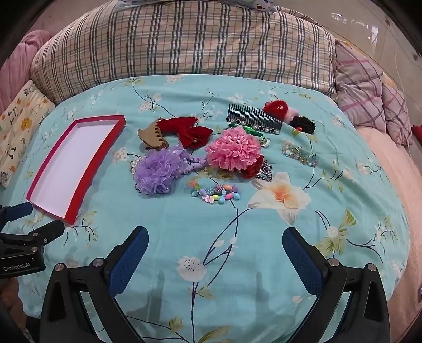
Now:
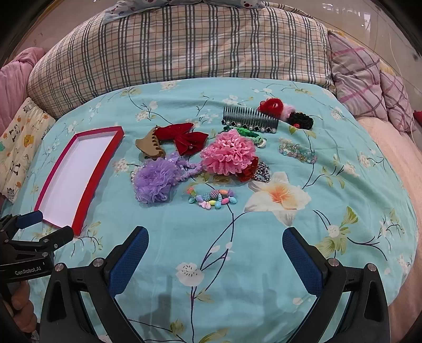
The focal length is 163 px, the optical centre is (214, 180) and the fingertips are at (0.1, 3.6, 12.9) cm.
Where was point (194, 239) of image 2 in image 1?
[196, 233]
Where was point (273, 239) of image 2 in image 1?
[275, 237]
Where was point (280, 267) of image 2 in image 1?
[281, 265]
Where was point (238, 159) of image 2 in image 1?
[245, 155]
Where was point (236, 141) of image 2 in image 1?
[242, 138]
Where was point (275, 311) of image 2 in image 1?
[276, 309]
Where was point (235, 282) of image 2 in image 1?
[238, 279]
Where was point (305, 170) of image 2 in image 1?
[306, 172]
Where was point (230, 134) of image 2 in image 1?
[236, 131]
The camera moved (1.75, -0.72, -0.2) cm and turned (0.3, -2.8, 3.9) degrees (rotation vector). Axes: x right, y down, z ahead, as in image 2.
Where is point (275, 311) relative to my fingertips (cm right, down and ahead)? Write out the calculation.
Match in image 1: (276, 309)
Lens distortion: too large to triangulate
Estimated depth: about 12.7 cm
Right of the camera: about 6.9 cm
Down from the camera: about 14.7 cm
From the fingertips = (right, down, depth) - fingertips = (6.9, 14.7, 12.7) - (0.1, 3.6, 12.9) = (6.8, 11.1, -0.2) cm
Between the fingers? no
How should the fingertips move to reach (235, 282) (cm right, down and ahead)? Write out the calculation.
Match in image 1: (238, 279)
Lens distortion: noticeable, but triangulation still works here
Without the rotation = (238, 279) rotated by (-0.3, 2.8, -3.9) degrees = (253, 279)
Shift in x = 253 - 235 = 18 px
Pixels from centre = 253 - 214 = 39 px
Depth = (focal length * move right - pixels from centre * move ahead) / shift = (163 * 1.75 - 39 * (-0.2)) / 18 = (285.25 - (-7.8)) / 18 = 293.05 / 18 = 16.3 cm
Right of the camera: about 2.5 cm
Down from the camera: about 12.0 cm
From the fingertips = (right, down, depth) - fingertips = (2.5, 12.0, 16.3) - (0.1, 3.6, 12.9) = (2.4, 8.4, 3.4) cm
Between the fingers? no
